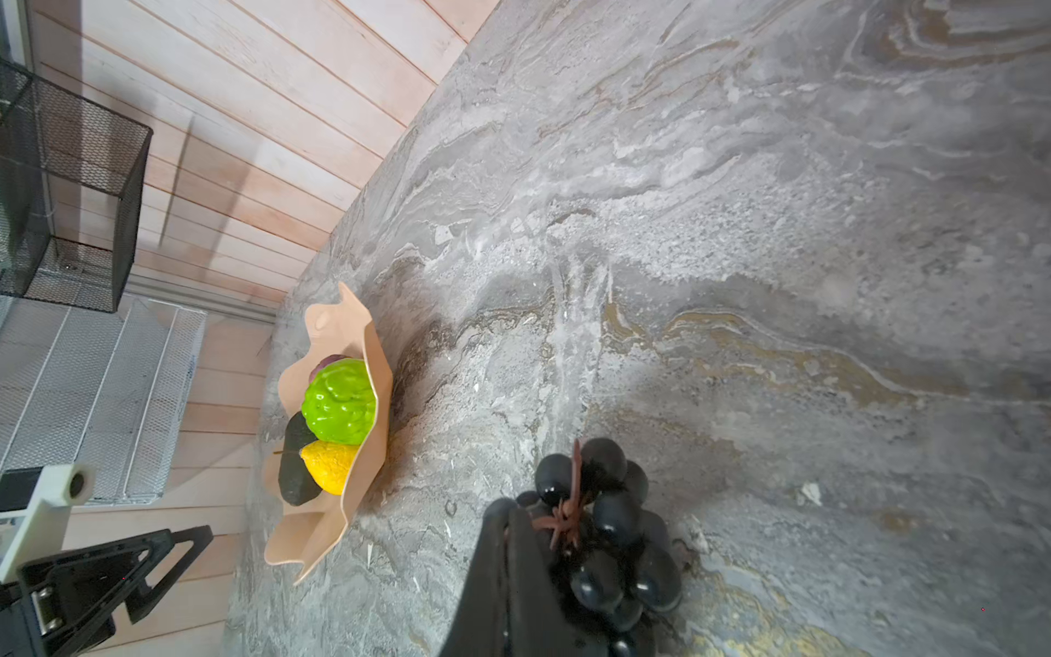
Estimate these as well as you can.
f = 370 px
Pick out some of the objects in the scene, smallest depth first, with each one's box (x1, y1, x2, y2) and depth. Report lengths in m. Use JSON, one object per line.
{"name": "green artichoke", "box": [302, 358, 376, 445], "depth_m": 0.313}
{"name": "yellow lemon", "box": [299, 440, 359, 495], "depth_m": 0.333}
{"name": "dark green avocado", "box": [279, 412, 321, 506], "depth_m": 0.352}
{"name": "beige wavy bowl", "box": [262, 283, 392, 584], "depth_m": 0.353}
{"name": "white wire mesh shelf", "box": [0, 295, 206, 504], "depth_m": 0.611}

